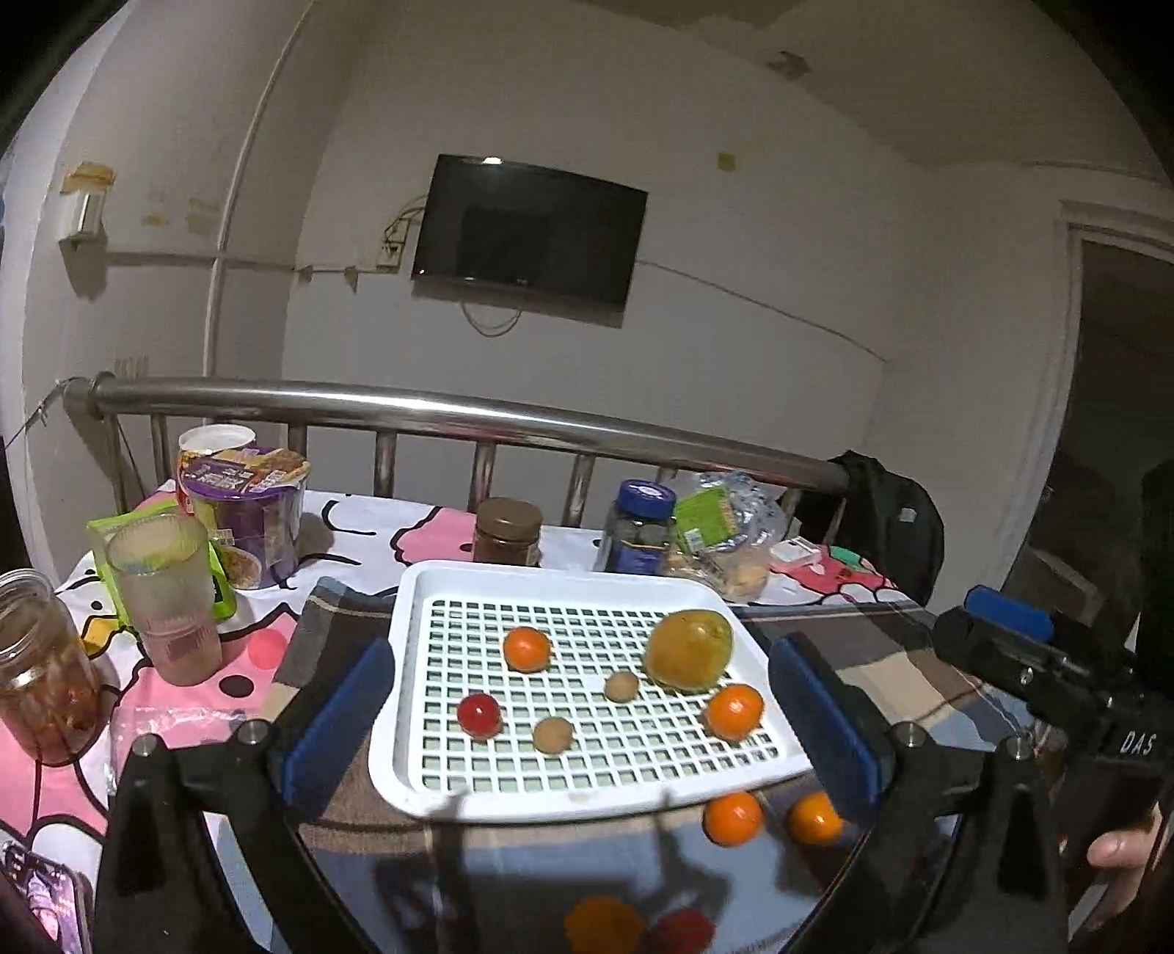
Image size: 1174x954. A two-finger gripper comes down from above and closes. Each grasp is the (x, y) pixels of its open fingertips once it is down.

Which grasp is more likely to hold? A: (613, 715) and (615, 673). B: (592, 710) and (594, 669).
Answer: A

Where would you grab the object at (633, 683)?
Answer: [[613, 669], [624, 720]]

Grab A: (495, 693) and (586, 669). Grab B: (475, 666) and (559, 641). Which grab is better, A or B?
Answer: B

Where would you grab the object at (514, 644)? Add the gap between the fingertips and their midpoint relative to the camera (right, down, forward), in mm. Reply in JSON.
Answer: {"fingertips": [[489, 660], [557, 656]], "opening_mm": 57, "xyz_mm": [-44, 121, 340]}

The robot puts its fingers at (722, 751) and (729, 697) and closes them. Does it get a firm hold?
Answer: Yes

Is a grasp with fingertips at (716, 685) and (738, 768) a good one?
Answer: No

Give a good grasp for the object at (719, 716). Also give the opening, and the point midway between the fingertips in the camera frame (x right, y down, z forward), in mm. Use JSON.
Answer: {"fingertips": [[676, 715], [773, 726]], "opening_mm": 84, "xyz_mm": [112, 165, 304]}

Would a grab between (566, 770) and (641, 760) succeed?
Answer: No

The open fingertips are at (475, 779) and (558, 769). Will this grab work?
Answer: No

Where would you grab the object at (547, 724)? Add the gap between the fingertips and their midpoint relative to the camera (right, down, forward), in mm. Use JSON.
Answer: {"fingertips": [[525, 729], [575, 760]], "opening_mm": 40, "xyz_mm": [-20, 158, 267]}

